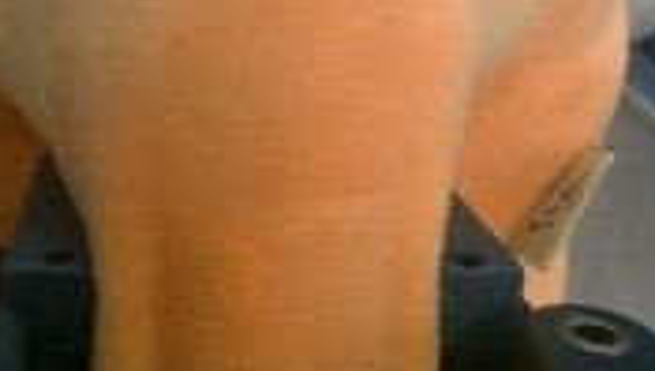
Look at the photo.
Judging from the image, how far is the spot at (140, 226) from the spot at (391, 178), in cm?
2 centimetres
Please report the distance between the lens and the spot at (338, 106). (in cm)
7 centimetres
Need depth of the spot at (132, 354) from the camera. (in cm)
8 centimetres
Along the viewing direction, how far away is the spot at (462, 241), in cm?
9 centimetres
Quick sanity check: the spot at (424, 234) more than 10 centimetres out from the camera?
no
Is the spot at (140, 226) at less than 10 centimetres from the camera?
yes
